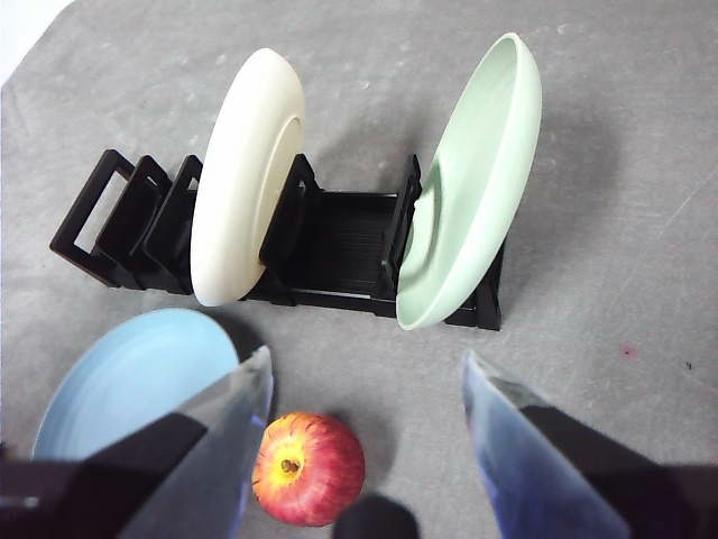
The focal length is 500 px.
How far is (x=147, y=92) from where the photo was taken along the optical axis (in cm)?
68.4

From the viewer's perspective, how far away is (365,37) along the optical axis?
23.89 inches

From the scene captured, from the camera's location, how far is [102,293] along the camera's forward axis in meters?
0.525

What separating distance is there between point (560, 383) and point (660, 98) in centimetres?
27.2

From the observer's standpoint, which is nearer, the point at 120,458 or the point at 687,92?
the point at 120,458

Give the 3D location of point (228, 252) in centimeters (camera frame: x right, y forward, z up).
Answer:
(-9.0, 32.8, 1.0)

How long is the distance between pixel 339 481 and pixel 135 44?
2.389ft

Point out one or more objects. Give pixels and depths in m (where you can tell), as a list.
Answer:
- green plate (471, 185)
- rack (337, 241): 0.464 m
- cream plate (247, 174): 0.311 m

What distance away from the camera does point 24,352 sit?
515 mm

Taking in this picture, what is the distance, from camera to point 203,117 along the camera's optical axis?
0.620 m

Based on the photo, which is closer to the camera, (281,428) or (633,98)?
(281,428)

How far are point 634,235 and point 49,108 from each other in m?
0.783

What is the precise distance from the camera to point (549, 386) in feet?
1.156

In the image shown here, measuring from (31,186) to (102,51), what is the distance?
0.865 ft

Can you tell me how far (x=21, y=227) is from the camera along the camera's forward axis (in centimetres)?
61.9

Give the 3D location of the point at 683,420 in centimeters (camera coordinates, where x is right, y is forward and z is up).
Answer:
(19.8, 31.8, -9.6)

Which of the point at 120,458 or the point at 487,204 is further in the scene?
the point at 487,204

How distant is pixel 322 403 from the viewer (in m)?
0.396
